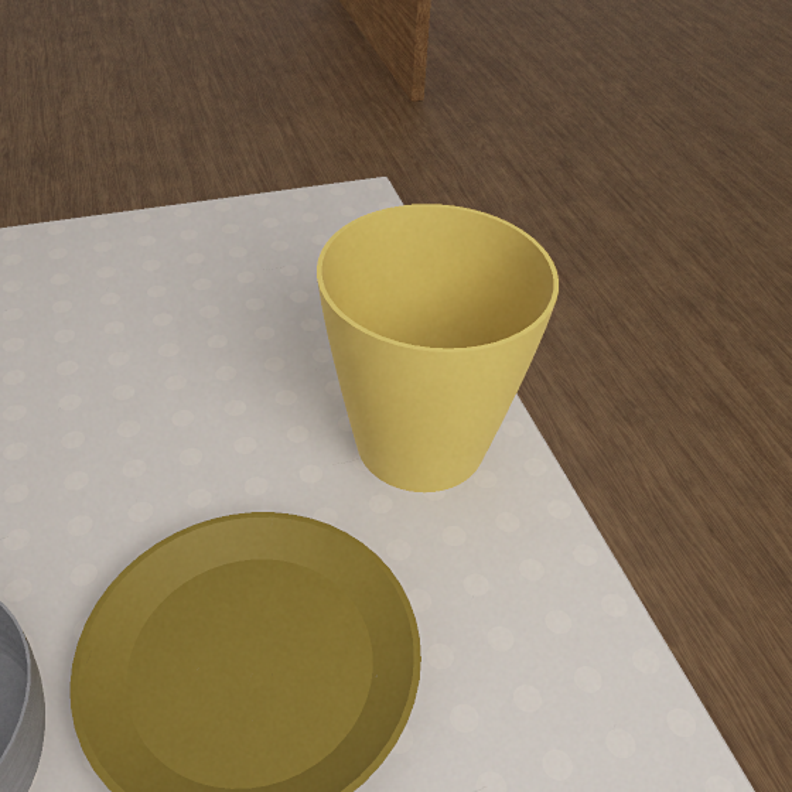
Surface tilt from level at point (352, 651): 0°
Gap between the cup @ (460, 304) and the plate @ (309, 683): 38 mm
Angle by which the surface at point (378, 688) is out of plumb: 62°
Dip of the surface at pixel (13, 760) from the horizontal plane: 89°
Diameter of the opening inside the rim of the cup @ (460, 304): 94 mm
